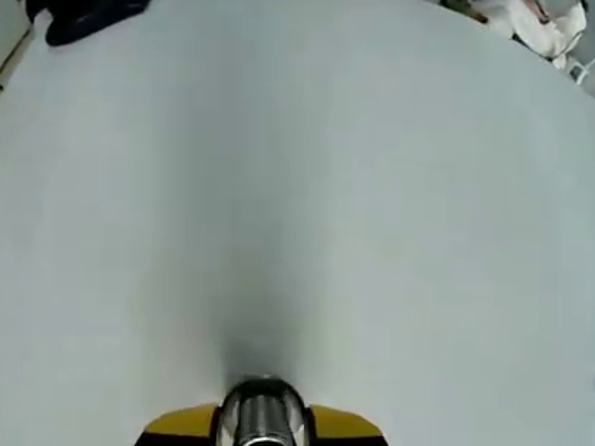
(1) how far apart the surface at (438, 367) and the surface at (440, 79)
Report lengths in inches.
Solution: 8.7
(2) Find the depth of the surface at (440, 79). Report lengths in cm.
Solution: 22.2
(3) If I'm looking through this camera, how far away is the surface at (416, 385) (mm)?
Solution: 137
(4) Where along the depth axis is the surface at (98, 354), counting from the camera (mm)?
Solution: 119
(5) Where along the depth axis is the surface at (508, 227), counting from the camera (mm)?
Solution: 181
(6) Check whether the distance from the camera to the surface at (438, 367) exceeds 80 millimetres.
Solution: Yes
